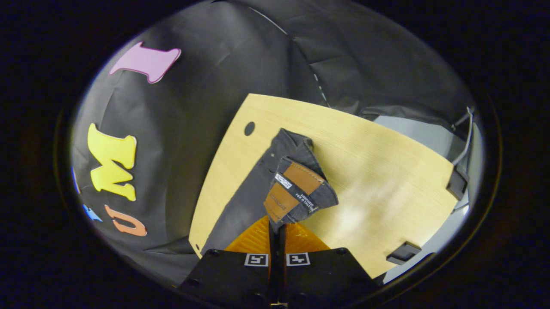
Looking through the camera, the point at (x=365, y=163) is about 22.1 cm away.
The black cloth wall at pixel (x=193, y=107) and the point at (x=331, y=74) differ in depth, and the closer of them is the black cloth wall at pixel (x=193, y=107).
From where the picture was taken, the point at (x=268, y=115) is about 42.0 cm away.
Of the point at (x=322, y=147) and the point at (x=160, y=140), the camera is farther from the point at (x=160, y=140).
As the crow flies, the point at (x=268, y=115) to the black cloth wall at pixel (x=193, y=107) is 28.2 cm.
